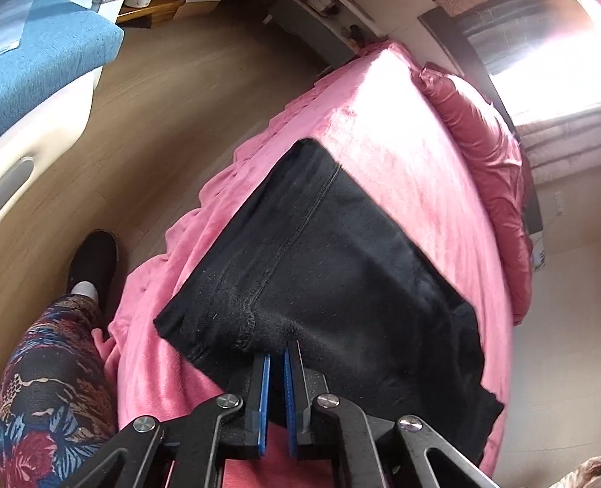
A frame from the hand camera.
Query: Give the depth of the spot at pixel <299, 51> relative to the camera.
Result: 121.2 cm
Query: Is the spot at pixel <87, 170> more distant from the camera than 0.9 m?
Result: No
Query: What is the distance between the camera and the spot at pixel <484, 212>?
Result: 94.0 cm
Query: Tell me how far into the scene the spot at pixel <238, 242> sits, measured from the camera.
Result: 15.3 cm
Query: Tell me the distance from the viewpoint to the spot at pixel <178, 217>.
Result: 58.1 cm
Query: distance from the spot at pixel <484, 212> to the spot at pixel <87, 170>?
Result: 133.4 cm
